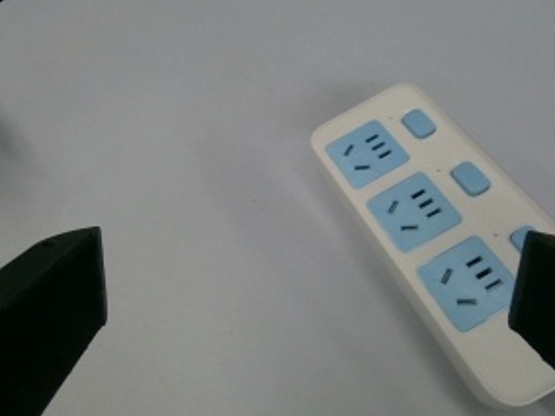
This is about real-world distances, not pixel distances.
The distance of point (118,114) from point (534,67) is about 29 centimeters.
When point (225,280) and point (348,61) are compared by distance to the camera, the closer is point (225,280).
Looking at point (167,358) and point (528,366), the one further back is point (167,358).
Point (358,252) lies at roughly 24 centimeters from the camera.
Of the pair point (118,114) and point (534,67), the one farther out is point (118,114).
